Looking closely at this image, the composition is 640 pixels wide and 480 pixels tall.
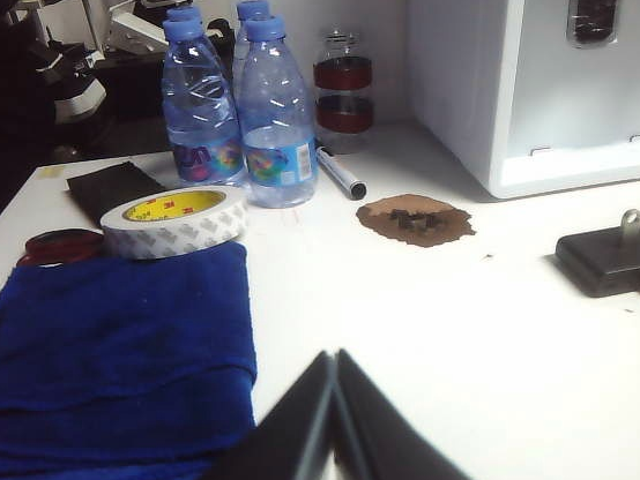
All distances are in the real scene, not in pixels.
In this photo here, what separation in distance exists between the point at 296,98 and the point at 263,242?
13.2 centimetres

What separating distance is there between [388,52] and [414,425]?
1.544 feet

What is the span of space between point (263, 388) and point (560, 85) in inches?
14.32

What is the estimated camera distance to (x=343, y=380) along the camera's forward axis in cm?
8.6

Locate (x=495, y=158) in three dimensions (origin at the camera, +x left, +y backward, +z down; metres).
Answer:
(-0.152, -0.452, -0.071)

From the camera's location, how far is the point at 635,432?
0.864 ft

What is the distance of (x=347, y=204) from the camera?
497 mm

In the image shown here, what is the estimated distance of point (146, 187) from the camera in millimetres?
522

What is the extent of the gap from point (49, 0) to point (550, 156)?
3.04 m

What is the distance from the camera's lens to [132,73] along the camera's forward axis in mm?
3090

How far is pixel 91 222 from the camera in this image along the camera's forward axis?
50.6 centimetres

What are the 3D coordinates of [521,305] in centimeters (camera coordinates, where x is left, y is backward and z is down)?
(-13.6, -35.1, 4.4)

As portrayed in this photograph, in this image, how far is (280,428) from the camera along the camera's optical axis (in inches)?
2.96

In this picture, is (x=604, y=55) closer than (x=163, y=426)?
No

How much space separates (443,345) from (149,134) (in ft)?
9.20

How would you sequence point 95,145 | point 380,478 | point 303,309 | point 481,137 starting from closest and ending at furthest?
point 380,478 < point 303,309 < point 481,137 < point 95,145

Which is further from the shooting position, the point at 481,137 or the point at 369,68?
the point at 369,68

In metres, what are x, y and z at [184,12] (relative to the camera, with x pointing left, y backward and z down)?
(0.123, -0.481, -0.207)

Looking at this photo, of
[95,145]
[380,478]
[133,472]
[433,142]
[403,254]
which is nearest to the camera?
[380,478]

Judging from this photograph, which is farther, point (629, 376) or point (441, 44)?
point (441, 44)

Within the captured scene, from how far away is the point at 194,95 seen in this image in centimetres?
47.4

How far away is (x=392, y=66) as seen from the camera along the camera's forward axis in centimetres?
63.2

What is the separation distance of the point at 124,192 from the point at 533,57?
39.4 centimetres
